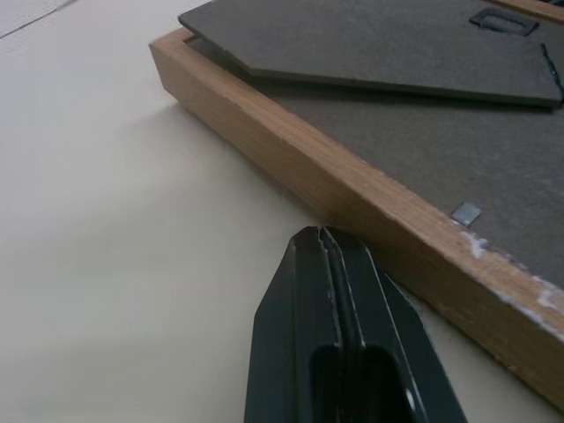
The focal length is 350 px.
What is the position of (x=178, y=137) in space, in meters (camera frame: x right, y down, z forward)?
(-0.039, -0.029, 0.131)

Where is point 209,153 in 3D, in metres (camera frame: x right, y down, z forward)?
(-0.026, -0.021, 0.125)

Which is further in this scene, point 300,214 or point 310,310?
point 300,214

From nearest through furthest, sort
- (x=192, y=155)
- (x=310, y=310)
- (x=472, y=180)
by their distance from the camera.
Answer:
(x=310, y=310) → (x=472, y=180) → (x=192, y=155)

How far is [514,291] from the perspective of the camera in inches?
2.60

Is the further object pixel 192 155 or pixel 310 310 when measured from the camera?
pixel 192 155

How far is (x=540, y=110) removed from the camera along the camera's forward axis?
0.105m

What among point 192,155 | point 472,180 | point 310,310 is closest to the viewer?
point 310,310

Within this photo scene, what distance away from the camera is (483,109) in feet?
0.343

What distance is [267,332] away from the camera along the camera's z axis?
0.062 m

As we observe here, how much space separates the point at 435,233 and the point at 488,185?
0.089 ft

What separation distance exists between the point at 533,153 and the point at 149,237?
0.367 feet

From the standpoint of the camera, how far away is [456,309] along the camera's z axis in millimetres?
76

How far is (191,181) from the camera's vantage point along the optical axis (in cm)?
11.8

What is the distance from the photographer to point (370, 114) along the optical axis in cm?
10.4

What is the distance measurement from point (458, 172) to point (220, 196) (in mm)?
70

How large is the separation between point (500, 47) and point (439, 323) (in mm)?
100

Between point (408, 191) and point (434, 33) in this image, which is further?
point (434, 33)

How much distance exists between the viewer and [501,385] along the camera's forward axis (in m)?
0.077

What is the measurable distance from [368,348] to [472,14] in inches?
5.47

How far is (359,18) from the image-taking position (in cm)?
12.3

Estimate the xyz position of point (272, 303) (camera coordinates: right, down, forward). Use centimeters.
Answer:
(-0.2, 1.7, 6.6)

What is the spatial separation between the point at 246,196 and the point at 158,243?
31mm
